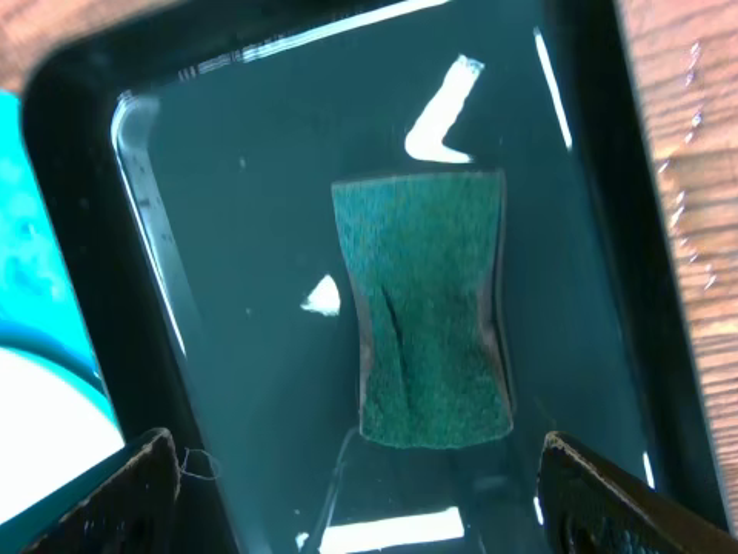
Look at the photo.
- lateral delta fingertips to the green sponge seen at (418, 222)
Measure in centimetres. Roughly is fine. Reply in plain English.
- With respect to the gripper tips, the lateral displacement of the green sponge is 2 centimeters to the right.
- Estimate how far from the lens the green sponge is. Measure in centimetres. Roughly is fine. Reply in plain English.
- From the lens, the green sponge is about 16 centimeters away.
- Compute the up-down displacement of the green sponge from the gripper's pointing axis in the gripper frame. Measure in centimetres. Roughly is fine. Reply in plain English.
- To bring the jaws onto the green sponge vertically in the wrist view, the gripper should travel 2 centimeters up.
